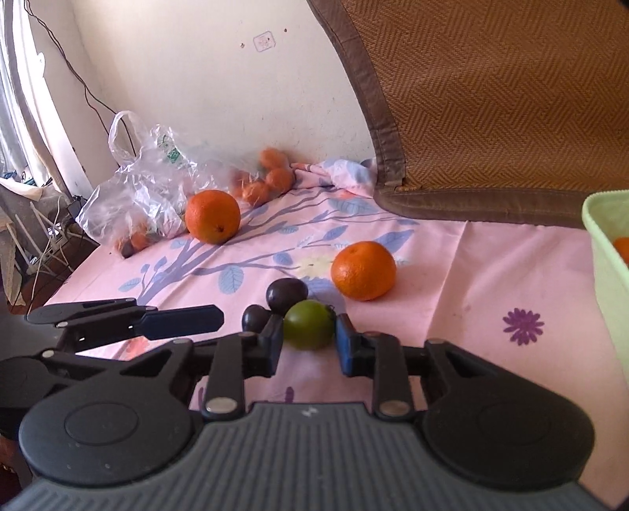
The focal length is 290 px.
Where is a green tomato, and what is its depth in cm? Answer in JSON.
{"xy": [309, 322], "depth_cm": 14.1}
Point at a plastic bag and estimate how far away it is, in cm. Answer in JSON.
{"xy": [138, 208], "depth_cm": 42.9}
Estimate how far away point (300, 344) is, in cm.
14.4
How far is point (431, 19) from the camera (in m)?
0.20
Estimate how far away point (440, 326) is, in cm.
14.6
